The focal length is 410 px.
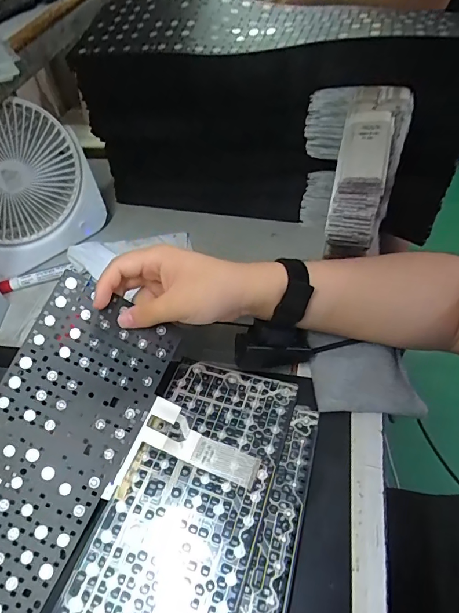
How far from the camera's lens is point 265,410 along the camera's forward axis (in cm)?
37.8

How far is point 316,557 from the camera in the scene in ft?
0.98

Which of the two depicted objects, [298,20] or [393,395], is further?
[298,20]

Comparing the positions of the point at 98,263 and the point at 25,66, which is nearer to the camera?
the point at 25,66

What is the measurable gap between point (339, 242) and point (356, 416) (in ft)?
0.60

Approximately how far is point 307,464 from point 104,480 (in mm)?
173

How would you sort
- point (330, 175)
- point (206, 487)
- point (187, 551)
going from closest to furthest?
point (187, 551) < point (206, 487) < point (330, 175)

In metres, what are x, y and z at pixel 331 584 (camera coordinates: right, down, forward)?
(0.073, 0.200, 0.289)

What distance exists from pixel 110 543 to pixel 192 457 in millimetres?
91

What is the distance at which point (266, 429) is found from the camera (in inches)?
14.39

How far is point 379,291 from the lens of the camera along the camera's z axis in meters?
0.39

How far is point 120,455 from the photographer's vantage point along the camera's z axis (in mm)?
347

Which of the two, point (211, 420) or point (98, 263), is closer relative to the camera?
point (211, 420)

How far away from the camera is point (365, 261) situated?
40.8cm

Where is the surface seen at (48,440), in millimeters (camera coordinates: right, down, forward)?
(-156, 116, 340)

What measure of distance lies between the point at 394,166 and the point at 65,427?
0.41 m

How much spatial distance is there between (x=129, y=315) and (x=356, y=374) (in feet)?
0.74

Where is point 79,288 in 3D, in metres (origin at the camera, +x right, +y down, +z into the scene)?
(-0.136, -0.015, 0.364)

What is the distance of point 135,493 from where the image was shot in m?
0.33

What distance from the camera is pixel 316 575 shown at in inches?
11.50

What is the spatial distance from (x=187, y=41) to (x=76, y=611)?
52.6 centimetres

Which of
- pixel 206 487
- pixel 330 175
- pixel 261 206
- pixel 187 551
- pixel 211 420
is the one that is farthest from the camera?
pixel 261 206

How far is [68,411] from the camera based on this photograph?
350 mm
